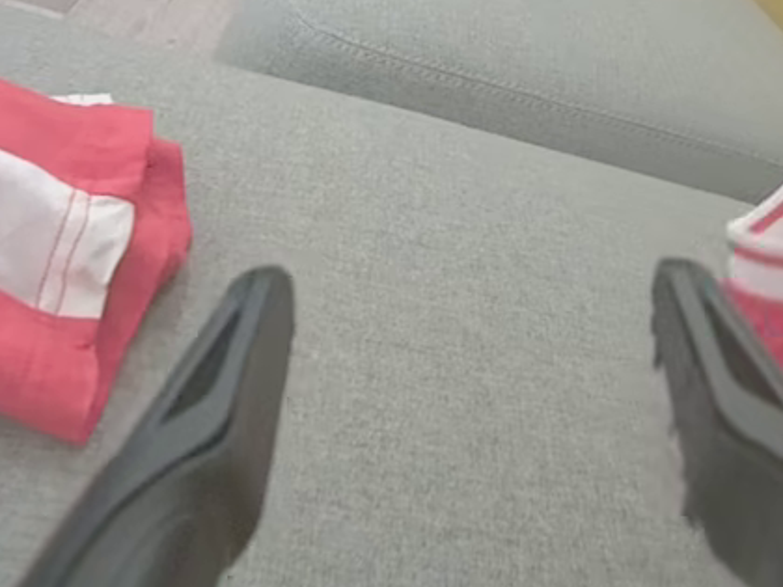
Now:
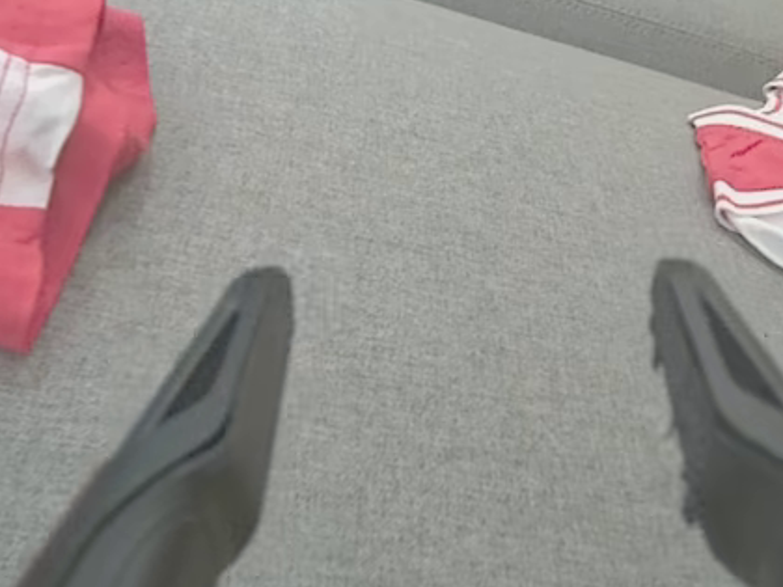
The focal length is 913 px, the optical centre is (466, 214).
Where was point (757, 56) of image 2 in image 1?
[745, 156]
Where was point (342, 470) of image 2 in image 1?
[353, 548]
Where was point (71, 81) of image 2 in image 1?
[125, 209]
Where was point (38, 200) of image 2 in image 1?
[93, 311]
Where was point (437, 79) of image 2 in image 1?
[441, 192]
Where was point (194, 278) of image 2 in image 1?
hidden
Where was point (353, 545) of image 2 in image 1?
out of view
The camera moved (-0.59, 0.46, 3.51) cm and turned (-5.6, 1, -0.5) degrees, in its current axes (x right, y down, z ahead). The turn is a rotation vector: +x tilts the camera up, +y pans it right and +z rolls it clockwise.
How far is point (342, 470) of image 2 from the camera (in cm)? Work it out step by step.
In image 1: (353, 548)
Lens distortion: small
Corrected for the turn = (353, 548) rotated by (5.6, -1, 0.5) degrees = (338, 450)
Parallax in y = 450 - 470 = -20 px
Pixels from centre = 450 - 214 = 236 px
Depth = (focal length · move down - pixels from centre · move ahead) / parallax = (913 · 0.46 - 236 · 3.51) / (-20) = (419.98 - 828.36) / (-20) = -408.38 / (-20) = 20.4 cm
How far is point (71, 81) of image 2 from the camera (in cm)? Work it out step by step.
In image 1: (125, 209)
Lens distortion: small
Corrected for the turn = (125, 209) rotated by (5.6, -1, 0.5) degrees = (105, 116)
Parallax in y = 116 - 81 = 35 px
Pixels from centre = 116 - 214 = -98 px
Depth = (focal length · move down - pixels from centre · move ahead) / parallax = (913 · 0.46 - (-98) · 3.51) / 35 = (419.98 - (-343.98)) / 35 = 763.96 / 35 = 21.8 cm
